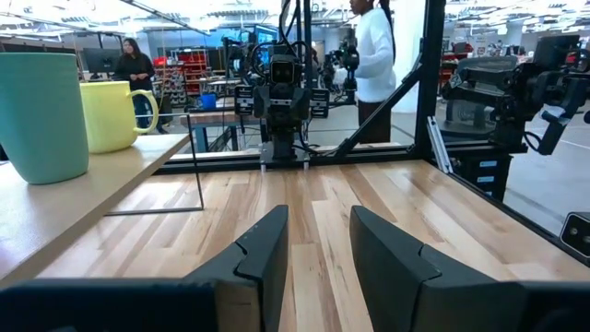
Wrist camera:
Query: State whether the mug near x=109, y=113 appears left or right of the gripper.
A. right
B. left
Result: B.
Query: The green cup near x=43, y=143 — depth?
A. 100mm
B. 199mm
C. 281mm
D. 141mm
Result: C.
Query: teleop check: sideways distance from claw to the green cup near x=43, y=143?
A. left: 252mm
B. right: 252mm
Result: A.
